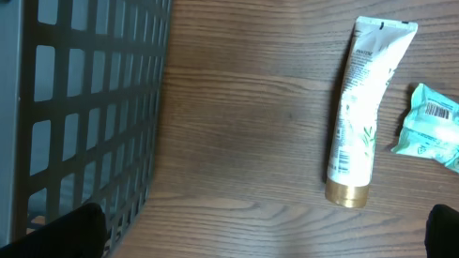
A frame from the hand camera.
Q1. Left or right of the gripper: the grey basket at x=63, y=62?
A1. left

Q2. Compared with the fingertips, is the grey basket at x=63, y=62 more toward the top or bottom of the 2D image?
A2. top

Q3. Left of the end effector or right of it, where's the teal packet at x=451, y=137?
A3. right

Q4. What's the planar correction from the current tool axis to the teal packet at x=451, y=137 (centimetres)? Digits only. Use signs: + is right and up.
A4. [20.2, -9.2]

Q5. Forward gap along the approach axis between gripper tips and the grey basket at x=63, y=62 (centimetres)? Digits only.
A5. 7.8

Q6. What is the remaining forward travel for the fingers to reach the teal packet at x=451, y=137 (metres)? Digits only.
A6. 0.208

